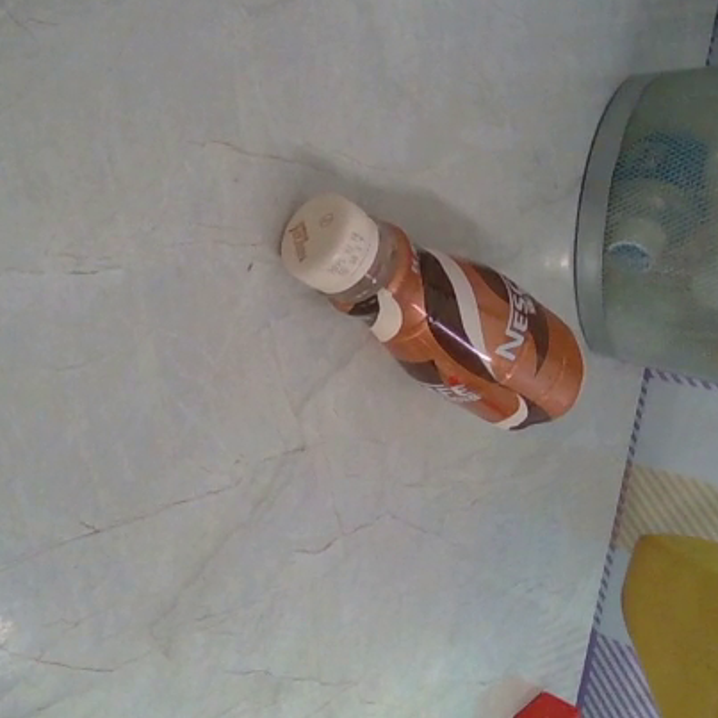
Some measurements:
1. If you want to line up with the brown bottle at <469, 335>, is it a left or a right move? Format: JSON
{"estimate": "right"}
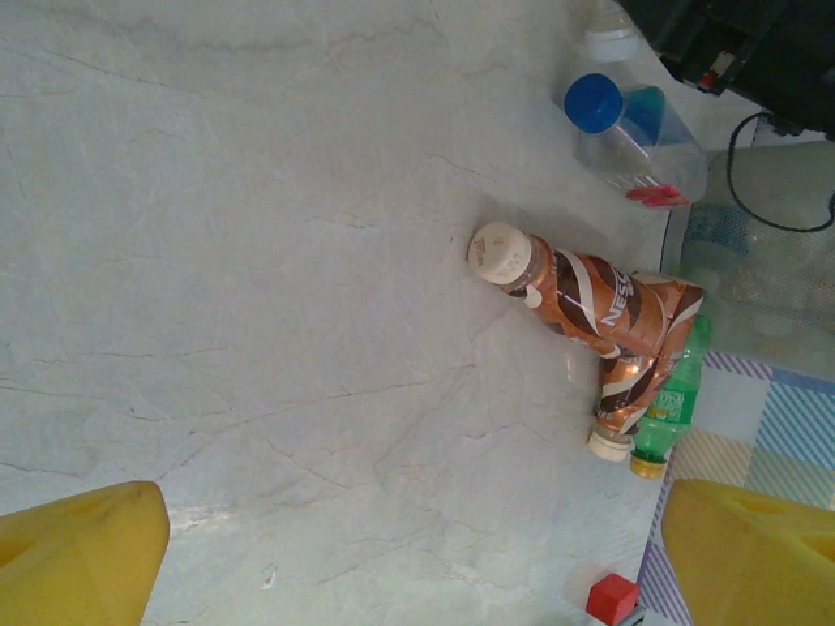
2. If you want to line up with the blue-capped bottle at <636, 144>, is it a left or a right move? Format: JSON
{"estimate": "right"}
